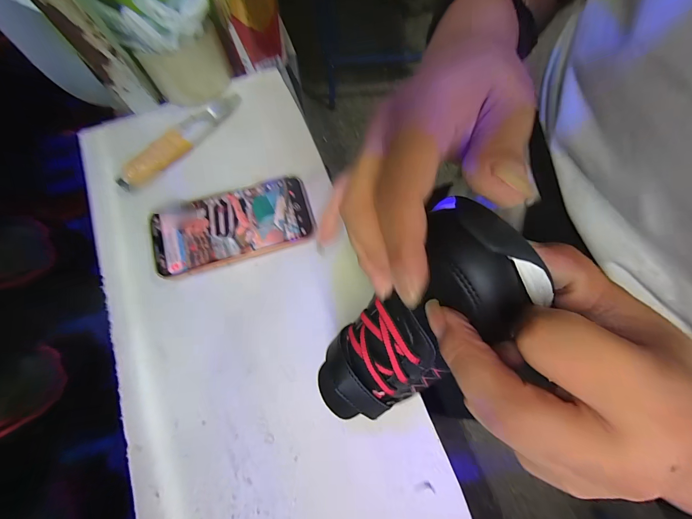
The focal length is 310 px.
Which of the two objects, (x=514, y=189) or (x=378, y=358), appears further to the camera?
(x=378, y=358)

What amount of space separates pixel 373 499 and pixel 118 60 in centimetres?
48.8

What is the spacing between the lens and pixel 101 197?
344 millimetres

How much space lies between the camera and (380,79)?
1.35m

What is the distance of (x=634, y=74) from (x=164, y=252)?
0.38 metres

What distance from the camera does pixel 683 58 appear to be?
0.452 feet

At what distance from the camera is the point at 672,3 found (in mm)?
134

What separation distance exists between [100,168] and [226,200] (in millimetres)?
155

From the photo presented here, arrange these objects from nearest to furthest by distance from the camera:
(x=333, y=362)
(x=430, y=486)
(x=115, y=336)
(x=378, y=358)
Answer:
(x=378, y=358) < (x=333, y=362) < (x=430, y=486) < (x=115, y=336)

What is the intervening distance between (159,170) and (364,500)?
0.39 meters

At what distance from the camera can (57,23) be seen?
0.27m

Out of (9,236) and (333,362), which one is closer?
(333,362)

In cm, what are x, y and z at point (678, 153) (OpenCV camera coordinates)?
(16.2, -5.2, 15.0)

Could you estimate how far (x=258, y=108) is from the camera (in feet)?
1.24

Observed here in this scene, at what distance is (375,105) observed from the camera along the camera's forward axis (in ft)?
4.57

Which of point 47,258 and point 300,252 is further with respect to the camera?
point 47,258

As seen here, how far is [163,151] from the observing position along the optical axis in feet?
1.13

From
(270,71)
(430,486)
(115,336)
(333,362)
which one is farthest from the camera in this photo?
(270,71)

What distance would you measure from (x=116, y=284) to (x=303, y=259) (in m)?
0.19

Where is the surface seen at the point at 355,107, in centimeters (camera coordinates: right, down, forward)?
(4.3, -68.2, 138.4)

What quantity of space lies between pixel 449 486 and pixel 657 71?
1.033ft

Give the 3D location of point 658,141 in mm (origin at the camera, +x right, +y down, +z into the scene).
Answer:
(158, -60, 156)

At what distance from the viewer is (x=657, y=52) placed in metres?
0.14
